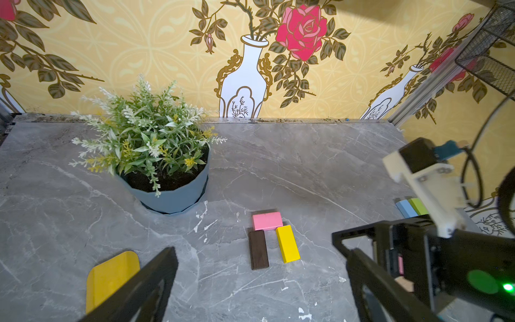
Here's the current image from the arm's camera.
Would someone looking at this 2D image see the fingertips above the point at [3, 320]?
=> Yep
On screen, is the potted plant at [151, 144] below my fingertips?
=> Nope
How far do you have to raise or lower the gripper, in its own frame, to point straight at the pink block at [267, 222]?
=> Down 18.9 cm
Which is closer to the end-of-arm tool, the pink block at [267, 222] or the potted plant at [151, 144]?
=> potted plant
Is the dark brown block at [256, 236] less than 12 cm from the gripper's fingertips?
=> Nope
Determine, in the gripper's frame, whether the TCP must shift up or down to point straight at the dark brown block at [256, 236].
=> Down
